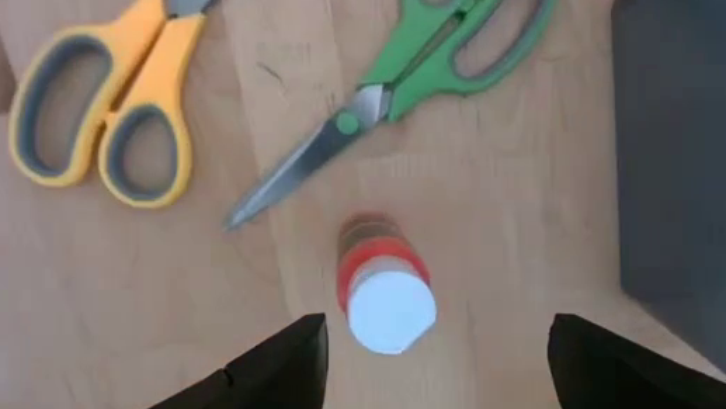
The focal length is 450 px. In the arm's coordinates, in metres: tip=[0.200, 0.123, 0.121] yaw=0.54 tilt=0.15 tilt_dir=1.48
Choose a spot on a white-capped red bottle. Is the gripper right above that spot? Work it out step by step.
White-capped red bottle: at (389, 295)
Going straight down, the gripper lands at: (420, 290)
Offset right in the picture ≈ -0.009 m
Offset up in the picture ≈ -0.002 m
Picture right, in the arm's axes = (cos(yaw), sin(yaw)) = (cos(0.54), sin(0.54)) = (0.858, 0.514)
Picture up, in the arm's axes = (-sin(yaw), cos(yaw)) = (-0.514, 0.858)
Move = offset right × picture right + offset up × picture up = -0.009 × (0.858, 0.514) + (-0.002) × (-0.514, 0.858) = (-0.007, -0.006) m
Goal = tip + move = (0.200, 0.123) + (-0.007, -0.006) = (0.193, 0.117) m
Length of the move = √((-0.007)² + (-0.006)²) = 0.009 m
Lined up (within 0.02 m)? 0.009 < 0.02, so yes
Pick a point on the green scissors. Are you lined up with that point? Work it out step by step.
Green scissors: at (412, 82)
Going straight down, the gripper lands at: (420, 290)
Offset right in the picture ≈ 0.008 m
Offset up in the picture ≈ 0.070 m
Picture right, in the arm's axes = (cos(yaw), sin(yaw)) = (cos(0.54), sin(0.54)) = (0.858, 0.514)
Picture up, in the arm's axes = (-sin(yaw), cos(yaw)) = (-0.514, 0.858)
Move = offset right × picture right + offset up × picture up = 0.008 × (0.858, 0.514) + 0.070 × (-0.514, 0.858) = (-0.029, 0.064) m
Goal = tip + move = (0.200, 0.123) + (-0.029, 0.064) = (0.171, 0.187) m
Length of the move = √((-0.029)² + 0.064²) = 0.070 m
Lined up (within 0.02 m)? 0.070 ≥ 0.02, so no
